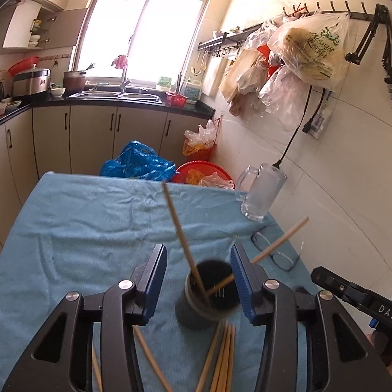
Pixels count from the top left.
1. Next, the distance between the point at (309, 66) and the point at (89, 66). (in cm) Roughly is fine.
165 centimeters
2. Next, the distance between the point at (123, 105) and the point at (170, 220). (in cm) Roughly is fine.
107 centimeters
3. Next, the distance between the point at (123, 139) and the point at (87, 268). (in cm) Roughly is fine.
119 centimeters
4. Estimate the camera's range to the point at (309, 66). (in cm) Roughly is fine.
37 centimeters
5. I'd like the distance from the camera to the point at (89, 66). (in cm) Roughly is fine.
113 centimeters
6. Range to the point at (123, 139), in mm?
1258 millimeters
